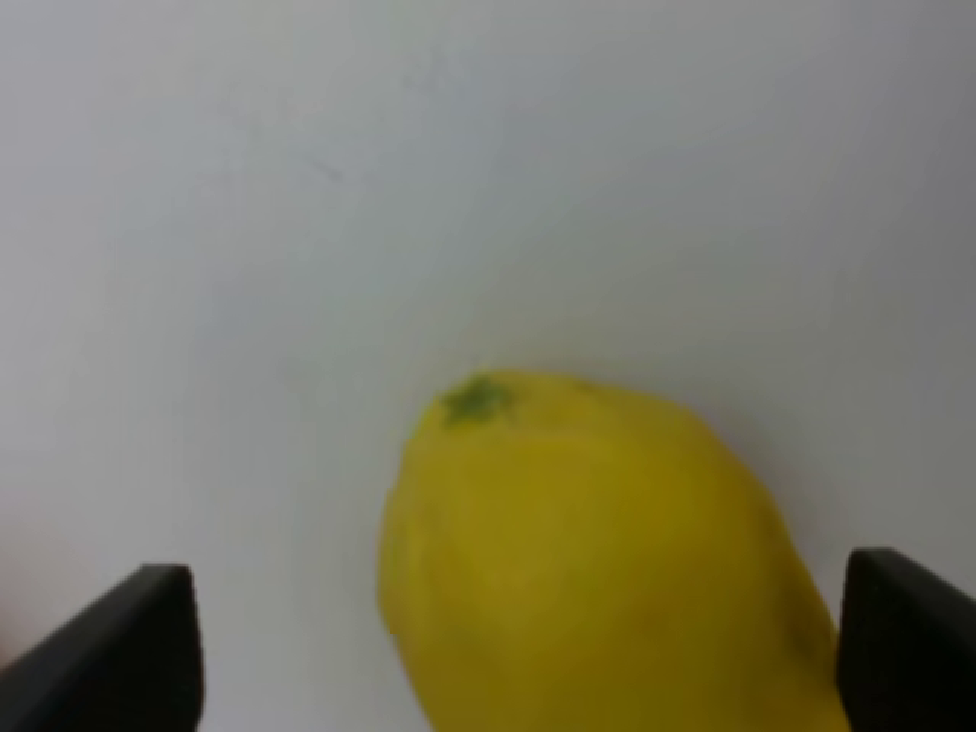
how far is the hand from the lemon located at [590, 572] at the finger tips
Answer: 0.4 inches.
